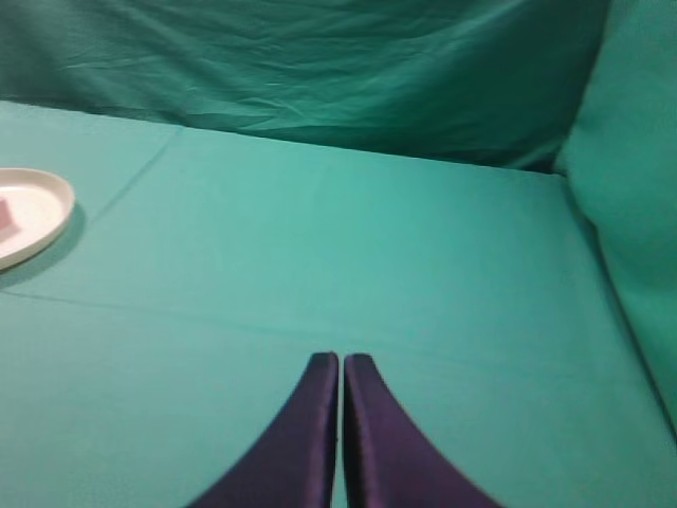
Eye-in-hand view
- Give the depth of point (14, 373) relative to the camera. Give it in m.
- Point (14, 373) sits 0.409 m from the camera.
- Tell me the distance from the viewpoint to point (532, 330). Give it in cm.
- Point (532, 330) sits 47.0 cm from the camera.
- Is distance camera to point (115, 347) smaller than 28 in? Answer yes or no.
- Yes
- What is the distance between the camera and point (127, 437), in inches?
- The distance between the lens and point (127, 437) is 14.6 in.
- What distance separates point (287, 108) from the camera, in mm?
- Looking through the camera, point (287, 108) is about 749 mm away.
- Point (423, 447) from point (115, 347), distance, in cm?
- Straight-line distance, point (423, 447) to point (115, 347): 41.4 cm.
